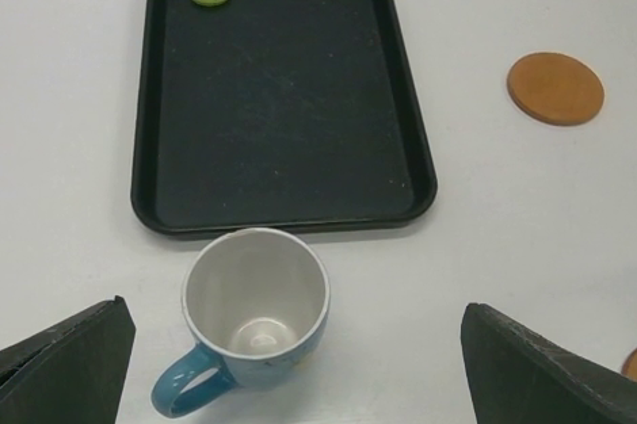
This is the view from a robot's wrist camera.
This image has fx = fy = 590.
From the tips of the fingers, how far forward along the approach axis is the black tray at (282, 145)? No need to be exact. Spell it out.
thirty-one centimetres
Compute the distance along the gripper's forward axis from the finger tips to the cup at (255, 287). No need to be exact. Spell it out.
fourteen centimetres
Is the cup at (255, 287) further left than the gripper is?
yes
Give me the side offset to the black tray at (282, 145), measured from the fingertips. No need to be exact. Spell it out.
three centimetres to the left
